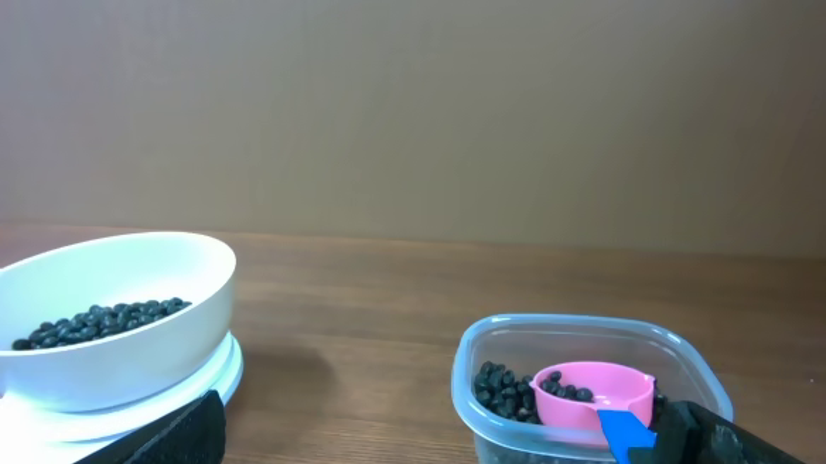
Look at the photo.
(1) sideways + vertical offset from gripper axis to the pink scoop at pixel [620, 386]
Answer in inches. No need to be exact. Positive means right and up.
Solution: +5, -6
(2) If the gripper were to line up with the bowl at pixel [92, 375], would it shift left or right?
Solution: left
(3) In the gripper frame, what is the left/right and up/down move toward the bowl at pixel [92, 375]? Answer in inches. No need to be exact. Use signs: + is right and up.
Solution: -8, -4
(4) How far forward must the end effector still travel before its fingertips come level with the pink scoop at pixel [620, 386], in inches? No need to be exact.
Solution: 7
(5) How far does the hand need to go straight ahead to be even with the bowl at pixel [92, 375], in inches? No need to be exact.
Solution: 5
